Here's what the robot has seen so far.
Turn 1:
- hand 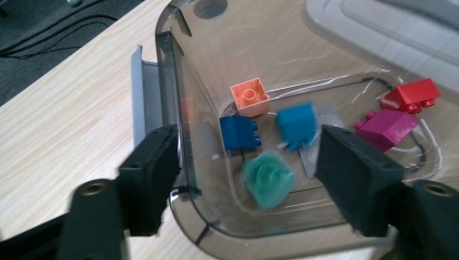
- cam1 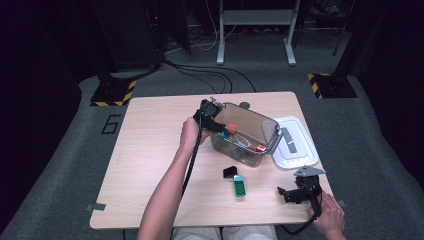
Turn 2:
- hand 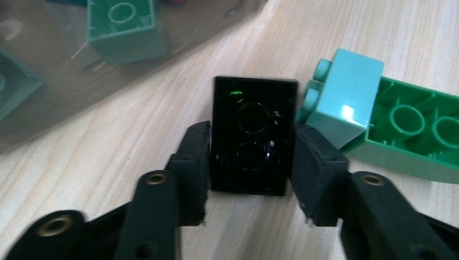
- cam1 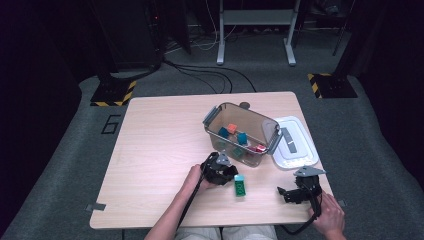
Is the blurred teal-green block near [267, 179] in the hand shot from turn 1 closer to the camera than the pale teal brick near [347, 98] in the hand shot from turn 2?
No
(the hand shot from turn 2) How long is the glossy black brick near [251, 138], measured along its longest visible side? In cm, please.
4.3 cm
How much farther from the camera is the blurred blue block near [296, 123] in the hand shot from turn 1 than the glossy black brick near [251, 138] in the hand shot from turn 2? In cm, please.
13.6 cm
